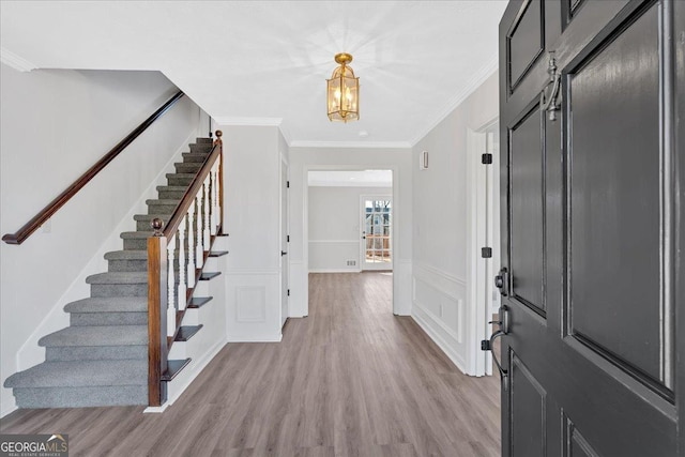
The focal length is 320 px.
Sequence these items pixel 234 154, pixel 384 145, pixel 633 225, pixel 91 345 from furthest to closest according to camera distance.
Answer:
1. pixel 384 145
2. pixel 234 154
3. pixel 91 345
4. pixel 633 225

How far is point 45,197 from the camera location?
95.4 inches

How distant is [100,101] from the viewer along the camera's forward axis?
2979mm

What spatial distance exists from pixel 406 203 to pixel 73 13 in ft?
11.9

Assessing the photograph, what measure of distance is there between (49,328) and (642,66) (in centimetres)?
347

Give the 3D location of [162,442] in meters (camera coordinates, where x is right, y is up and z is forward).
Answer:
(-1.04, -1.24, 1.86)

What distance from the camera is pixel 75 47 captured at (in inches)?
80.7

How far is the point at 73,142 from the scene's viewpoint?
268 cm

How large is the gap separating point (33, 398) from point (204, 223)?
1696 millimetres

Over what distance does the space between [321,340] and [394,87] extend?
2581 millimetres

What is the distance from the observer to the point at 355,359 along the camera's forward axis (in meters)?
2.98

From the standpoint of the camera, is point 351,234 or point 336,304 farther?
point 351,234

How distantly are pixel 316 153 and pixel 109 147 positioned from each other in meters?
2.29

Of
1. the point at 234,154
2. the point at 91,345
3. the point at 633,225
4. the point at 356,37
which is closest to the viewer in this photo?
the point at 633,225

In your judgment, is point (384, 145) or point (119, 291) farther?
point (384, 145)

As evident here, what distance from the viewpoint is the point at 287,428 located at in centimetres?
199

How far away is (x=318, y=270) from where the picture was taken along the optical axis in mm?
8680

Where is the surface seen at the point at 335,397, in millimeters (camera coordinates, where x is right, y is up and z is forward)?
(-50, -1222, 2326)

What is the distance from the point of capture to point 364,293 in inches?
233

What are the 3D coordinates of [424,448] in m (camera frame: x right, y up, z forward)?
(0.46, -1.24, 1.80)

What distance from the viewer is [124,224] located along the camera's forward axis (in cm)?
332

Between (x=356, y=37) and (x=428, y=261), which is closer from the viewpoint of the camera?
(x=356, y=37)
